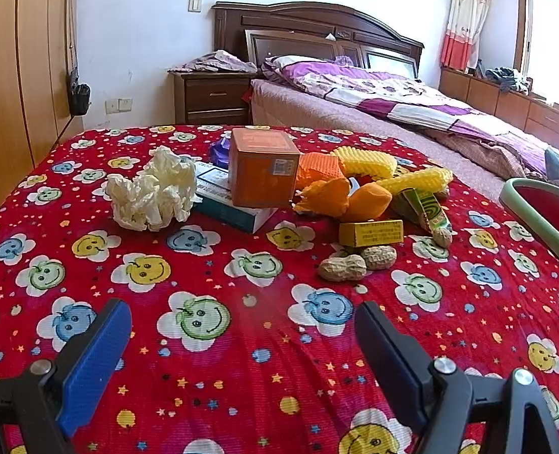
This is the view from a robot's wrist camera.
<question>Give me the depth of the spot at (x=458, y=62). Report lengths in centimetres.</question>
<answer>About 266.0 centimetres.</answer>
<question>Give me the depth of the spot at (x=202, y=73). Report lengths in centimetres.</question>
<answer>About 156.4 centimetres.</answer>
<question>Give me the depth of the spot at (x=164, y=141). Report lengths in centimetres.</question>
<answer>About 38.7 centimetres.</answer>
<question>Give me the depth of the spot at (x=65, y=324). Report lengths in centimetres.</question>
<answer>About 13.5 centimetres.</answer>
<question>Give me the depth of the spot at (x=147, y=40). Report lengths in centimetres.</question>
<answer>About 156.2 centimetres.</answer>
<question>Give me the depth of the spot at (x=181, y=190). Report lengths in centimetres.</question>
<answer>About 20.9 centimetres.</answer>
